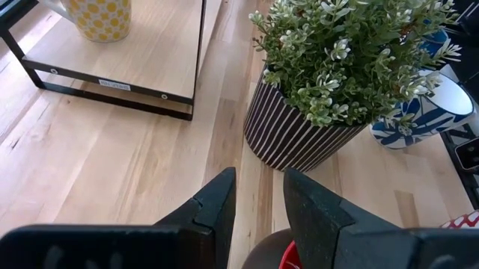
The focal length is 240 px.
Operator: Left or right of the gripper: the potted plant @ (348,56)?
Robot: right
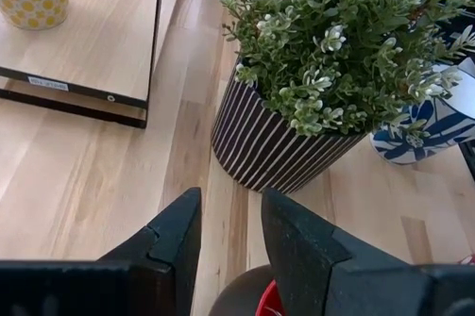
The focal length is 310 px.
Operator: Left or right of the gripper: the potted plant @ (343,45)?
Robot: right
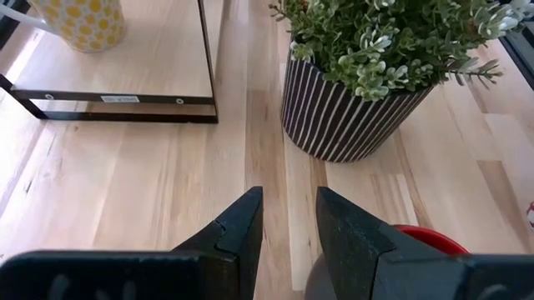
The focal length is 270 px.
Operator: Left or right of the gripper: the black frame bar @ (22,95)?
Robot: left
